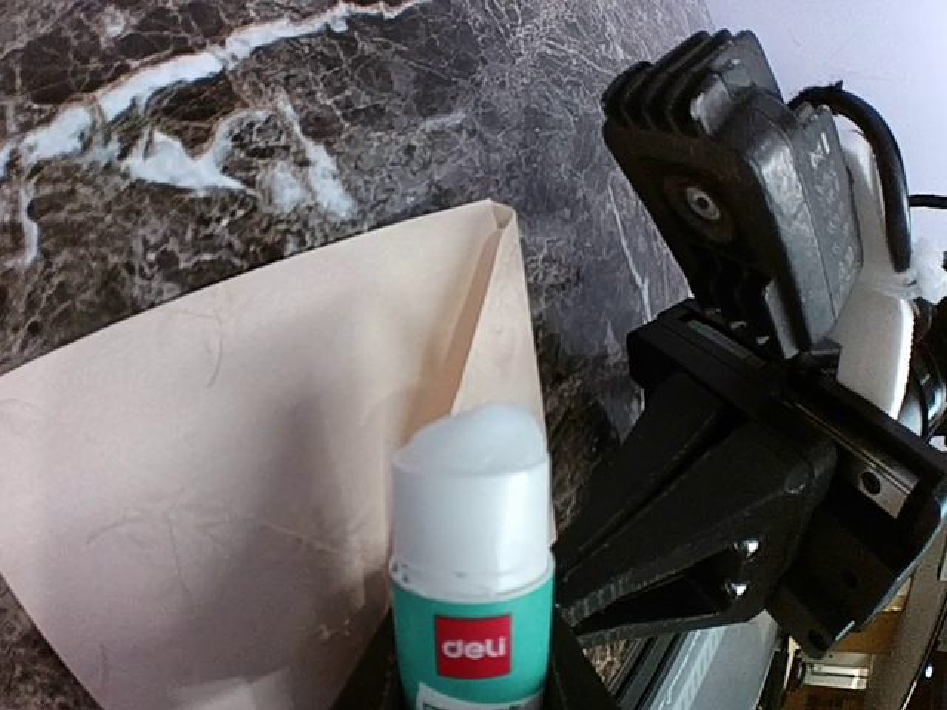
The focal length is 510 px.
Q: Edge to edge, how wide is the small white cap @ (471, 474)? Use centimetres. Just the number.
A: 1.9
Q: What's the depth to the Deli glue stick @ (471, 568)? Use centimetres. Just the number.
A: 5.7
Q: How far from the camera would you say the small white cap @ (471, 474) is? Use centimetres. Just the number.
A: 5.7
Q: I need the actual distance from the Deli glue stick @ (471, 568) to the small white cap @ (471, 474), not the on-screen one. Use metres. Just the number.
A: 0.012
